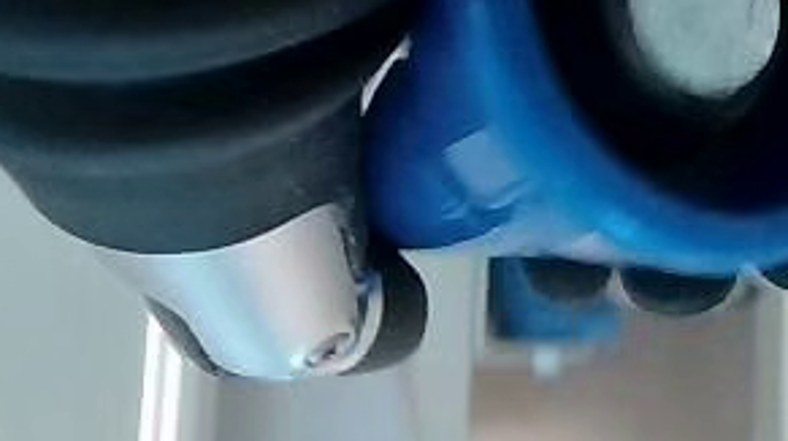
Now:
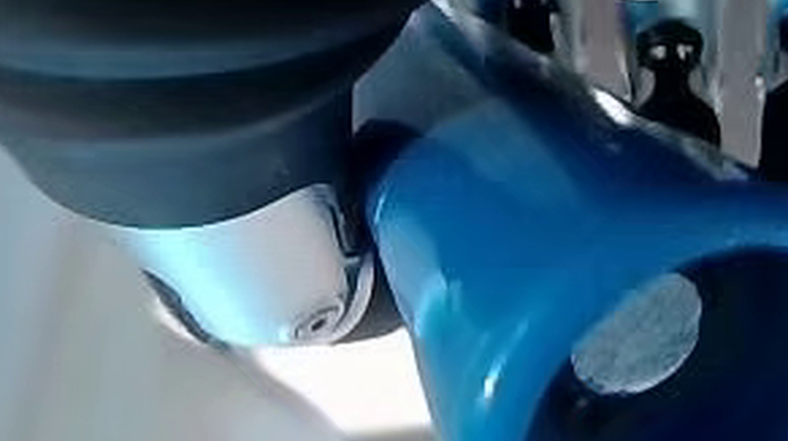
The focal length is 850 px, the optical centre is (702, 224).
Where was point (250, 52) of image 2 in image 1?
on the gripper
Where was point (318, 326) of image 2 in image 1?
on the gripper
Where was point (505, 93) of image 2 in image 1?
on the gripper
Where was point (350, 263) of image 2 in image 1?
on the gripper
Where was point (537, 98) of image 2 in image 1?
on the gripper
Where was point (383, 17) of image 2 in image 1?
on the gripper
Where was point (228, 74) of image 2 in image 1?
on the gripper
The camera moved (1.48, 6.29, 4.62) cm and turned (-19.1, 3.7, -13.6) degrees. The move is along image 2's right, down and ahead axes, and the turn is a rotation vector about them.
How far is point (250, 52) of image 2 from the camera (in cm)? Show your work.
Same point in image 1: it moves with the camera, so can't triangulate
Depth by eye ≈ 6.4 cm
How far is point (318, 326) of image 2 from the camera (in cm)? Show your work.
Same point in image 1: it moves with the camera, so can't triangulate
Depth by eye ≈ 10.2 cm
